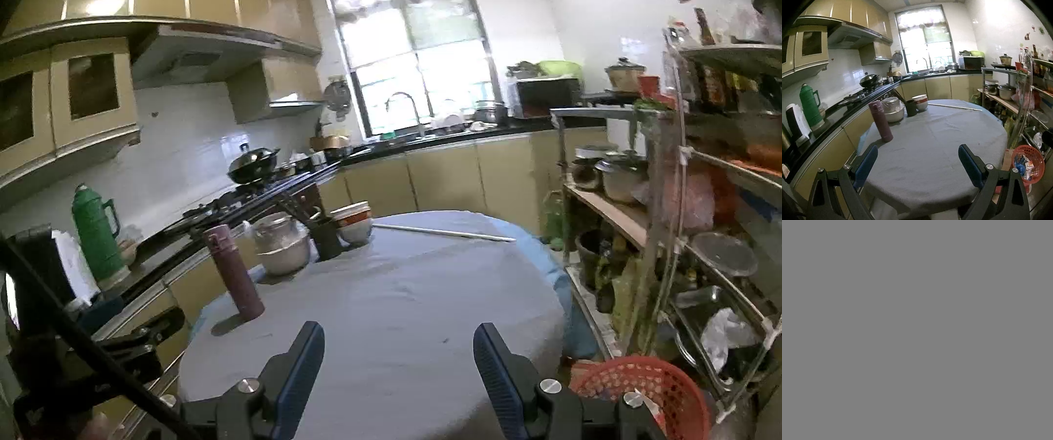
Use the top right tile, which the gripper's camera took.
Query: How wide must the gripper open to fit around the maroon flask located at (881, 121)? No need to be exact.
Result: The width across the maroon flask located at (881, 121) works out to 61 millimetres.
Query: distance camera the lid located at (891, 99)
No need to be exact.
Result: The distance from the camera to the lid located at (891, 99) is 692 millimetres.
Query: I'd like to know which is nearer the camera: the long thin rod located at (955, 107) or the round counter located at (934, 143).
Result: Of the long thin rod located at (955, 107) and the round counter located at (934, 143), nearest the camera position is the round counter.
